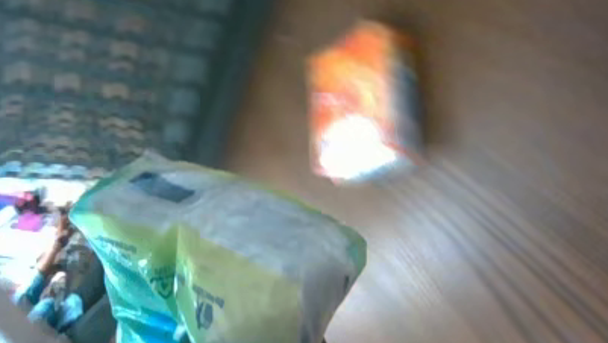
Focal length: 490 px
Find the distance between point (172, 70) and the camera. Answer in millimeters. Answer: Approx. 476 mm
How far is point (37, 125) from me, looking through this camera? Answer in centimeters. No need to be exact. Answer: Approx. 45 cm
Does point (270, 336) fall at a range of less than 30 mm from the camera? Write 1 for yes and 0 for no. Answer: 0
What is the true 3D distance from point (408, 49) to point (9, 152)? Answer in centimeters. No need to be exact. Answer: Approx. 39 cm
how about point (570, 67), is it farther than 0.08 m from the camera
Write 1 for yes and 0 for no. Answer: 1
